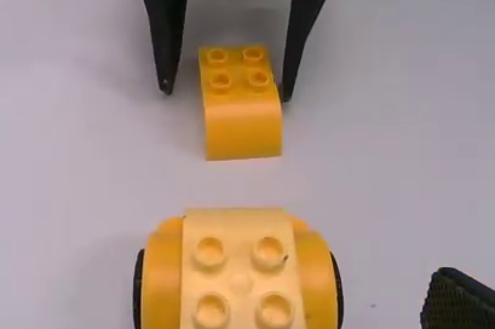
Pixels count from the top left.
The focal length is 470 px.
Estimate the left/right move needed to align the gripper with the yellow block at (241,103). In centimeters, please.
Roughly 1.8 centimeters to the right.
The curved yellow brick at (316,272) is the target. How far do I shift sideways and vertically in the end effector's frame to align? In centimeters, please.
Shift 3.3 centimeters to the right and 2.2 centimeters down.
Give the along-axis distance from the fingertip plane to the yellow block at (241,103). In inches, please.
Roughly 4.3 inches.
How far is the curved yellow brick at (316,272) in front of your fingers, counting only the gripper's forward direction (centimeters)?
Around 3.0 centimeters forward.
